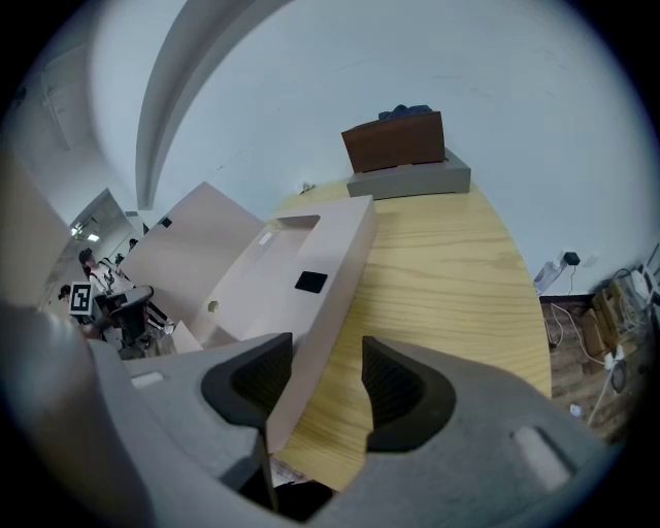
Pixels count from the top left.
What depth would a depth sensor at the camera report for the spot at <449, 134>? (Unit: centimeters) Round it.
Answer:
approx. 26cm
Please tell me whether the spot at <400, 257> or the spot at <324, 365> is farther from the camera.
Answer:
the spot at <400, 257>
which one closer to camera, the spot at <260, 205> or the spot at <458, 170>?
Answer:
the spot at <458, 170>
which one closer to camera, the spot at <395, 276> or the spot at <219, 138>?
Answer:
the spot at <395, 276>
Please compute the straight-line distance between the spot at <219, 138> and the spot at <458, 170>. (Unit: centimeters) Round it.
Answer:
approx. 82cm
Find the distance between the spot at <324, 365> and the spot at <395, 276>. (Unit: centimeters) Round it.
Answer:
approx. 13cm
